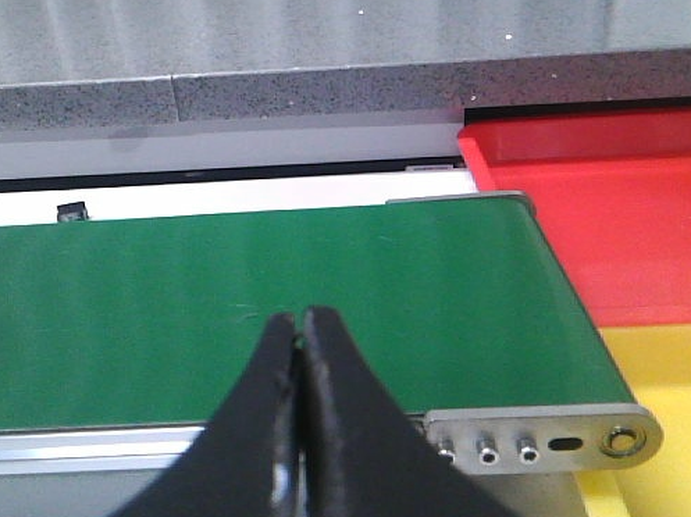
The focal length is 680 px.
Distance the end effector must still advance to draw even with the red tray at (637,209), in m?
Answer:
0.341 m
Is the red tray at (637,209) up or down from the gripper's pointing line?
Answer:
down
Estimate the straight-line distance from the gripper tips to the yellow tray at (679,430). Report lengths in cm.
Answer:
26.8 cm
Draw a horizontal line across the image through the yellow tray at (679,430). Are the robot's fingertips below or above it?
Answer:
above
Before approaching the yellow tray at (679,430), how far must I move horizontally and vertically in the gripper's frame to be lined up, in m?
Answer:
0.166 m to the right, 0.144 m down
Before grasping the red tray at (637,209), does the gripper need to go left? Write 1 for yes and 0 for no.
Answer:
0
